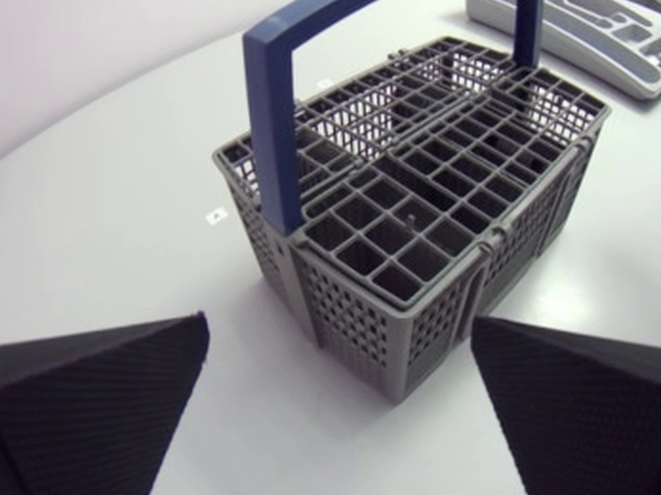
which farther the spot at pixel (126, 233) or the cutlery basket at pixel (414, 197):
spot at pixel (126, 233)
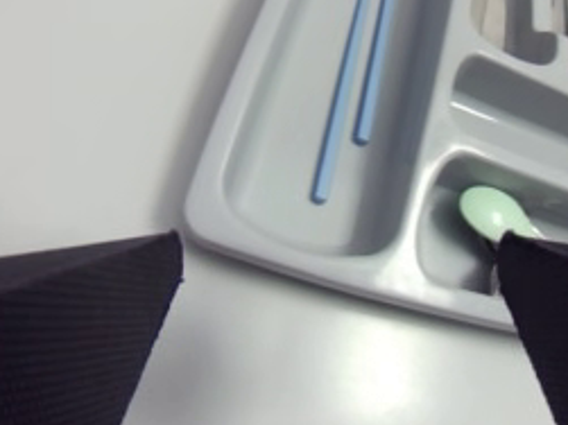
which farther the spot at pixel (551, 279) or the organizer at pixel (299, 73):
organizer at pixel (299, 73)
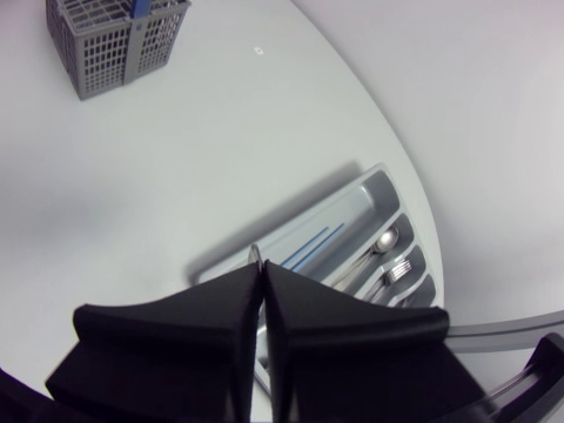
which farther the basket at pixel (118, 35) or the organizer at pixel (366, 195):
organizer
